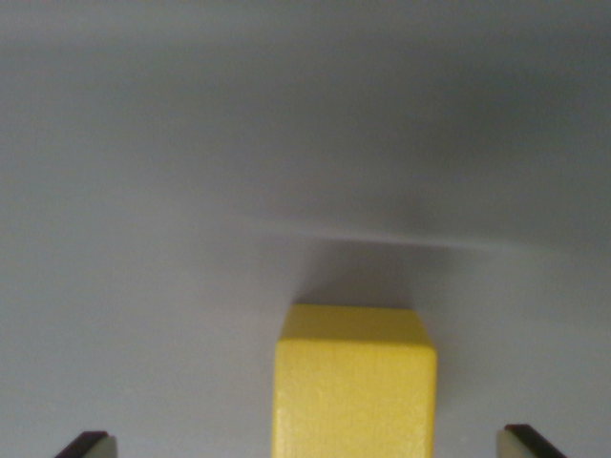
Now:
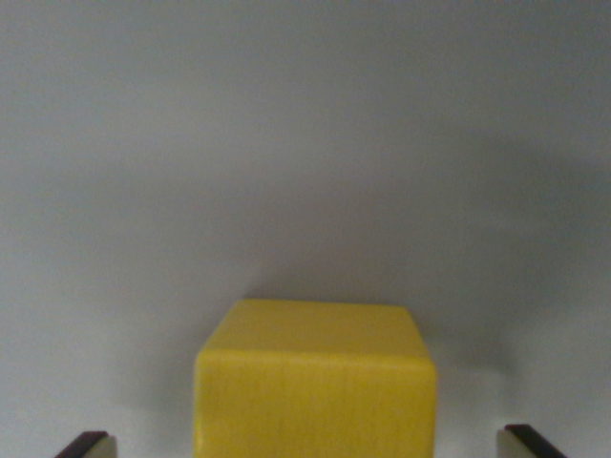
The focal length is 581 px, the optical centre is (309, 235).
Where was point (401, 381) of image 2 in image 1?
[413, 358]
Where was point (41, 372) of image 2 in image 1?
[145, 358]
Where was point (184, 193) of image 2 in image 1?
[252, 227]
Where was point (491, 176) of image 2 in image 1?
[475, 215]
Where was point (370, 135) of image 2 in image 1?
[388, 185]
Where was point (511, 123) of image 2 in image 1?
[489, 177]
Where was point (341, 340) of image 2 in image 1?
[371, 332]
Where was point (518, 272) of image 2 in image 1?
[496, 284]
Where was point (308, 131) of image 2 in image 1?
[343, 182]
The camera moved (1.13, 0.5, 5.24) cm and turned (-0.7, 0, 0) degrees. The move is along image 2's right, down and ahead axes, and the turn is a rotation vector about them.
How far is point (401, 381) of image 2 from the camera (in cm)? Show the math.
Match in image 1: (413, 358)
Lens distortion: small
Without the rotation = (413, 358) rotated by (0.7, 0, 0) degrees = (413, 351)
Disparity in y = 351 - 381 = -30 px
Pixels from centre = 351 - 235 = 116 px
Depth = (focal length * move down - pixels from centre * move ahead) / disparity = (581 * 0.5 - 116 * 5.24) / (-30) = (290.5 - 607.84) / (-30) = -317.34 / (-30) = 10.6 cm
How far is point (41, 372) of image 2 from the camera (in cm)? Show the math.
Match in image 1: (145, 358)
Lens distortion: small
Without the rotation = (145, 358) rotated by (0.7, 0, 0) degrees = (145, 351)
Disparity in x = 145 - 41 = 104 px
Pixels from centre = 145 - 309 = -164 px
Depth = (focal length * move right - pixels from centre * move ahead) / disparity = (581 * 1.13 - (-164) * 5.24) / 104 = (656.53 - (-859.36)) / 104 = 1515.89 / 104 = 14.6 cm
